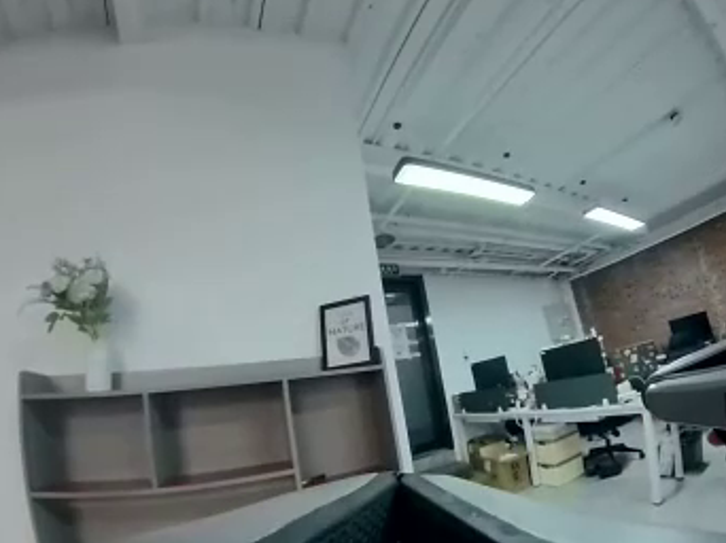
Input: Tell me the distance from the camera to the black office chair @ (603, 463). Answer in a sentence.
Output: The distance from the camera to the black office chair @ (603, 463) is 277.5 centimeters.
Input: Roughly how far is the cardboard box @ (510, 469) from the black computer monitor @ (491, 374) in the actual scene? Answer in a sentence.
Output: A straight line from the cardboard box @ (510, 469) to the black computer monitor @ (491, 374) would be 109.9 centimeters long.
